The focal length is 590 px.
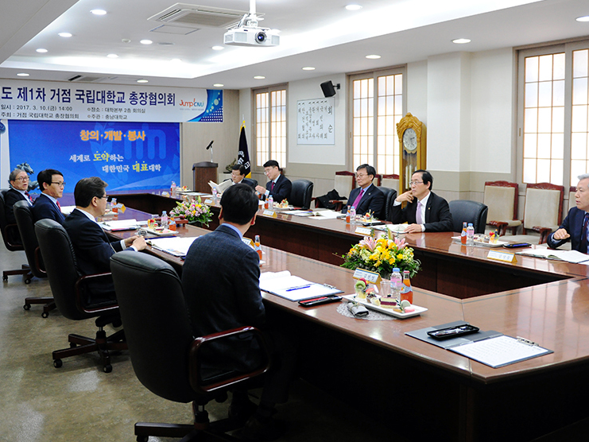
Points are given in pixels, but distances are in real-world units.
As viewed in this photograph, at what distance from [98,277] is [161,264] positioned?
151 centimetres

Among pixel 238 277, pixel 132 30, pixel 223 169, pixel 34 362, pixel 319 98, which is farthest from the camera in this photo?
pixel 223 169

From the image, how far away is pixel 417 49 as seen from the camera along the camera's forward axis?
7.17m

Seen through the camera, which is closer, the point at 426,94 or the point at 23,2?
the point at 23,2

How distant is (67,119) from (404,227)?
26.9 ft

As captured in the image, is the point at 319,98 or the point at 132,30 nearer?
the point at 132,30

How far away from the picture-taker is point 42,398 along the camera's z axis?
326 centimetres

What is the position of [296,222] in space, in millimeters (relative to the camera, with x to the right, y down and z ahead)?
(23, 12, 5656)

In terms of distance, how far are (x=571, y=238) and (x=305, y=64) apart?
5.45 metres

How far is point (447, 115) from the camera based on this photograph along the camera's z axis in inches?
297

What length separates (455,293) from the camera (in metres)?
3.97

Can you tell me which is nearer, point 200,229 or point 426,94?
point 200,229

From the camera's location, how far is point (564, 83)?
6571 millimetres

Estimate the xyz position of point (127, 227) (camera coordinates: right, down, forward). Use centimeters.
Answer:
(-144, 6, 512)

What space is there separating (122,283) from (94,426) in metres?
1.02

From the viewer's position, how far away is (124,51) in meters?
8.75

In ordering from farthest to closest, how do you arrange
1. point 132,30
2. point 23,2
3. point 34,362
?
point 132,30 → point 23,2 → point 34,362

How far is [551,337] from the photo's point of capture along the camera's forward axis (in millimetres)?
2114

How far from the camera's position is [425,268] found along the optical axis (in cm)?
423

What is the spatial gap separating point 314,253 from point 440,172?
2949 millimetres

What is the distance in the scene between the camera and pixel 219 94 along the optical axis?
12392 mm

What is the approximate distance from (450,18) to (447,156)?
2384mm

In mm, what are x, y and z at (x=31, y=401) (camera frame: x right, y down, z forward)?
(-1433, 981, 3230)
